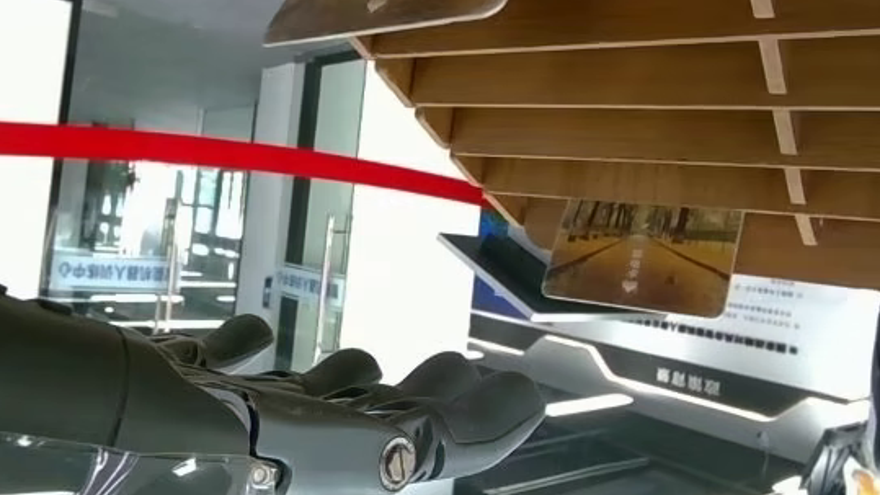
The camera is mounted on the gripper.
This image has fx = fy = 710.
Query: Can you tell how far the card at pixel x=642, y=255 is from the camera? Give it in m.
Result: The camera is 0.209 m from the card at pixel x=642, y=255.
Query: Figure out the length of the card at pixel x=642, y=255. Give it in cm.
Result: Roughly 5.1 cm.
